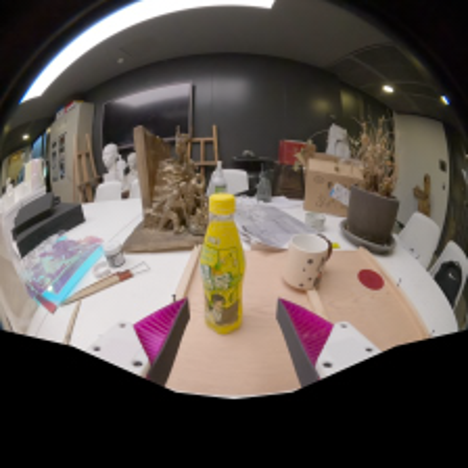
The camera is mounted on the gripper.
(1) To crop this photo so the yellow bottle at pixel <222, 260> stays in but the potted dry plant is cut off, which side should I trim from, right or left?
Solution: right
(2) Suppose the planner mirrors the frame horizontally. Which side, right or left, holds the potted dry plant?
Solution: left
